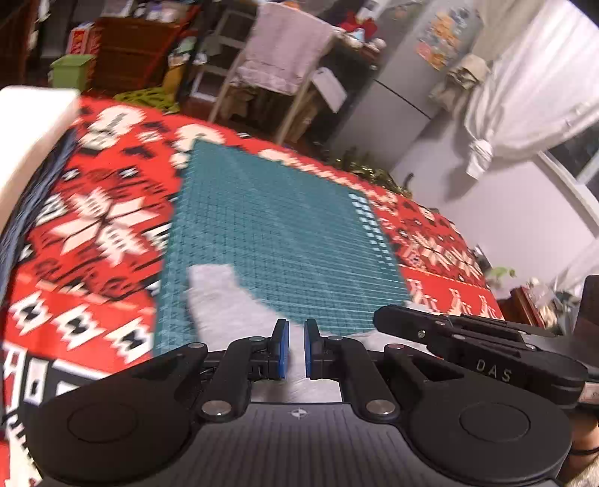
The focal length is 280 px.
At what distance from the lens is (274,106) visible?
4.738 feet

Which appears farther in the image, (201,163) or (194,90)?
(194,90)

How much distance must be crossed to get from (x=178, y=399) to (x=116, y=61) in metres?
1.873

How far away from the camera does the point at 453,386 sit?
0.201ft

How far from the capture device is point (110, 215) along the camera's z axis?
0.209m

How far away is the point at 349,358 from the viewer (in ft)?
0.280

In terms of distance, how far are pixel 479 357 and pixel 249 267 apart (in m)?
0.201

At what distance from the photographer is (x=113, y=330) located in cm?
15.9

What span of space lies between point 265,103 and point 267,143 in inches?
51.12

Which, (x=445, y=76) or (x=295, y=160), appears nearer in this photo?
(x=295, y=160)

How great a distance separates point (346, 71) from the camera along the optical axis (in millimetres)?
1359

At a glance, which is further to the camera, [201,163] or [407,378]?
[201,163]

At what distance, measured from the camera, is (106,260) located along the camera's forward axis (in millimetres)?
186

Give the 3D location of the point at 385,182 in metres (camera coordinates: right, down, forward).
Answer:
(0.553, -0.515, 1.700)

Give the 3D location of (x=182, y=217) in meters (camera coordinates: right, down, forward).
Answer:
(-0.114, -0.043, 0.251)

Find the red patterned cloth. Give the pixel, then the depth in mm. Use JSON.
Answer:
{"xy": [94, 232], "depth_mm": 190}

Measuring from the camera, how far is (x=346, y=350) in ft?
0.301

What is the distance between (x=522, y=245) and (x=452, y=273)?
0.979 m

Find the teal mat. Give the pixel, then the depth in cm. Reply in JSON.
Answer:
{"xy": [277, 240], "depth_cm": 29.7}
